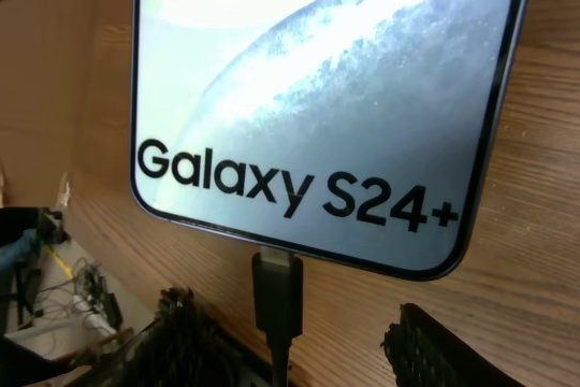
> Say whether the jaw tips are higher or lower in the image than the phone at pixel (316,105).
lower
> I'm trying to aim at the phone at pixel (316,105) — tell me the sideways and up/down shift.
2mm to the right, 59mm up
